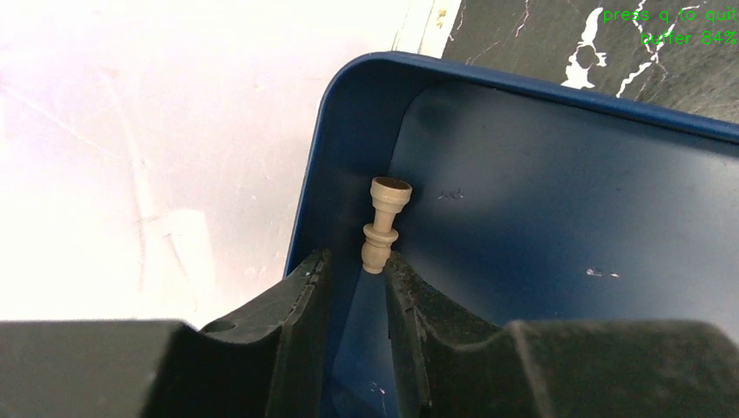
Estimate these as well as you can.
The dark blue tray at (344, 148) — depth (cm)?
~12.7cm
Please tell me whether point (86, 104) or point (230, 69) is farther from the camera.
point (230, 69)
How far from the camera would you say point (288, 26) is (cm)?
~14.4cm
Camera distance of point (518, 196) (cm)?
~13.8cm
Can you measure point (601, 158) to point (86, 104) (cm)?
~15.7cm
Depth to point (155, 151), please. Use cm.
~12.6cm
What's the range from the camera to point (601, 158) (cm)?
~12.2cm
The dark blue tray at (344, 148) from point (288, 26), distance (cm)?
~5.8cm
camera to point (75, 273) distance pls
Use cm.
~12.2cm
